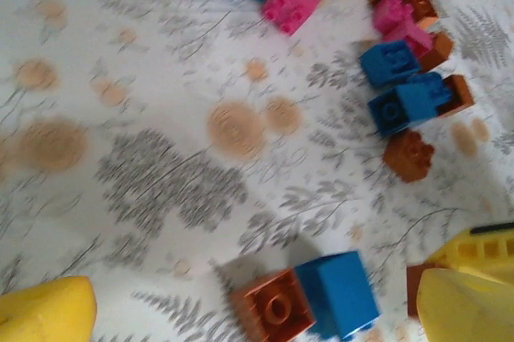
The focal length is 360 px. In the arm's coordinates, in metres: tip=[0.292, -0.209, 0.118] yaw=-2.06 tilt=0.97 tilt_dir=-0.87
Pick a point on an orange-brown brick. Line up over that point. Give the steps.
Orange-brown brick: at (273, 310)
Spot straight below the gripper: (156, 304)
Gap right in the image ≈ 0.057 m
Gap up in the image ≈ -0.003 m
Image right, in the arm's axes = (cos(yaw), sin(yaw)) = (cos(-2.06), sin(-2.06)) = (-0.470, -0.883)
Image up, in the arm's axes = (-sin(yaw), cos(yaw)) = (0.883, -0.470)
Move = gap right × image right + gap up × image up = 0.057 × (-0.470, -0.883) + (-0.003) × (0.883, -0.470) = (-0.029, -0.049) m
Target = tip + move = (0.292, -0.209) + (-0.029, -0.049) = (0.263, -0.258) m
Length of the move = √((-0.029)² + (-0.049)²) = 0.057 m
Lined up already (within 0.02 m)? 0.057 ≥ 0.02, so no
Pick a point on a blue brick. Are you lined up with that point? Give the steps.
Blue brick: at (334, 281)
Spot straight below the gripper: (156, 304)
Gap right in the image ≈ 0.087 m
Gap up in the image ≈ 0.011 m
Image right, in the arm's axes = (cos(yaw), sin(yaw)) = (cos(-2.06), sin(-2.06)) = (-0.470, -0.883)
Image up, in the arm's axes = (-sin(yaw), cos(yaw)) = (0.883, -0.470)
Move = gap right × image right + gap up × image up = 0.087 × (-0.470, -0.883) + 0.011 × (0.883, -0.470) = (-0.031, -0.082) m
Target = tip + move = (0.292, -0.209) + (-0.031, -0.082) = (0.261, -0.291) m
Length of the move = √((-0.031)² + (-0.082)²) = 0.088 m
Lined up (within 0.02 m)? 0.088 ≥ 0.02, so no
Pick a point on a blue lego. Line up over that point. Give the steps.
Blue lego: at (389, 62)
Spot straight below the gripper: (156, 304)
Gap right in the image ≈ 0.174 m
Gap up in the image ≈ 0.191 m
Image right, in the arm's axes = (cos(yaw), sin(yaw)) = (cos(-2.06), sin(-2.06)) = (-0.470, -0.883)
Image up, in the arm's axes = (-sin(yaw), cos(yaw)) = (0.883, -0.470)
Move = gap right × image right + gap up × image up = 0.174 × (-0.470, -0.883) + 0.191 × (0.883, -0.470) = (0.087, -0.243) m
Target = tip + move = (0.292, -0.209) + (0.087, -0.243) = (0.379, -0.452) m
Length of the move = √(0.087² + (-0.243)²) = 0.258 m
Lined up already (within 0.02 m)? 0.258 ≥ 0.02, so no
